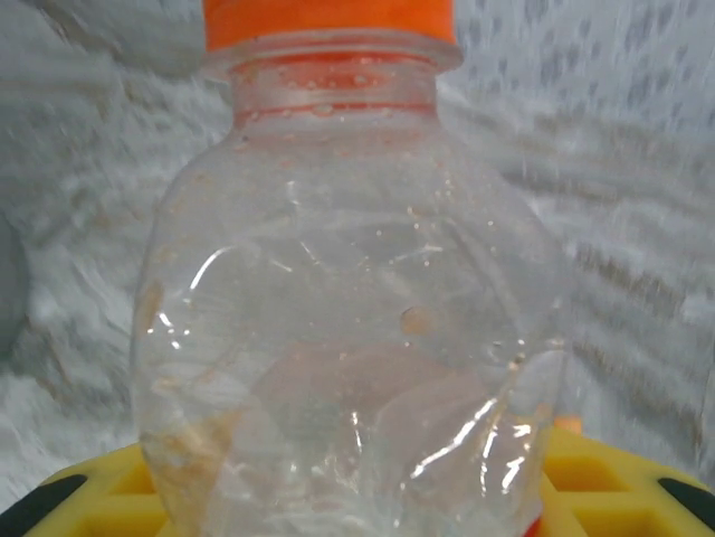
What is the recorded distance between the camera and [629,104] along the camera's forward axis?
1.750ft

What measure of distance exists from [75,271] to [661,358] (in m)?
0.505

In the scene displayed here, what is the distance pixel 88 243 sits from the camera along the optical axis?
0.336 meters

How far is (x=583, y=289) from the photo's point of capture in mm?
415

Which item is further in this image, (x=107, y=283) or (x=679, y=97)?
(x=679, y=97)

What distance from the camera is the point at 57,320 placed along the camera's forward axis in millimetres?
310

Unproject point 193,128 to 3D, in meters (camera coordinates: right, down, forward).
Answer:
(-0.154, -0.128, 0.398)

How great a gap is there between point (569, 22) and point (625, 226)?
0.218 metres

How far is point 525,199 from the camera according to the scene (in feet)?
1.458

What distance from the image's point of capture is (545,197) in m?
0.451

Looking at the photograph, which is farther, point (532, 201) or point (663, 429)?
point (532, 201)

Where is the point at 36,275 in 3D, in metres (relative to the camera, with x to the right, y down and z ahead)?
(-0.240, 0.005, 0.318)

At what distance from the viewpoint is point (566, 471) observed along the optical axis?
0.070 metres

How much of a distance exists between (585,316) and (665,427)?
112 millimetres

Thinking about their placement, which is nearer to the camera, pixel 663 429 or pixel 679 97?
pixel 663 429

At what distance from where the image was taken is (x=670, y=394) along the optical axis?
38.8cm

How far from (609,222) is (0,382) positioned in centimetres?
54.1
